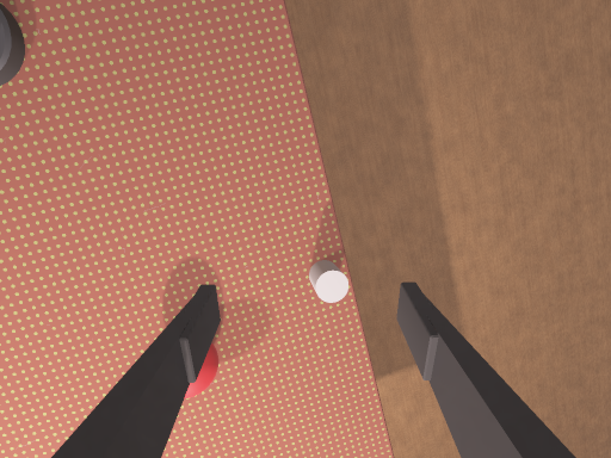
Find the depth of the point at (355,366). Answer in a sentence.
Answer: Relative to the camera, the point at (355,366) sits at a depth of 0.411 m.
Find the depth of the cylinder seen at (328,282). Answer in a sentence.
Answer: Relative to the camera, the cylinder seen at (328,282) sits at a depth of 0.338 m.
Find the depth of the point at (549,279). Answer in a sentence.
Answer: Relative to the camera, the point at (549,279) sits at a depth of 1.314 m.
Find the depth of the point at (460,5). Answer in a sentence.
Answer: Relative to the camera, the point at (460,5) sits at a depth of 1.067 m.
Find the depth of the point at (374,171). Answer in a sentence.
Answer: Relative to the camera, the point at (374,171) sits at a depth of 1.115 m.
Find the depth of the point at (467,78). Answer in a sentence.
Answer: Relative to the camera, the point at (467,78) sits at a depth of 1.113 m.
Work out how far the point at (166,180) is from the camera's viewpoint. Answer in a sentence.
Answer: In this image, the depth of the point at (166,180) is roughly 0.336 m.
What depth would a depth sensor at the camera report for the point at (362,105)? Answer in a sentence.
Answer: In camera coordinates, the point at (362,105) has a depth of 1.070 m.
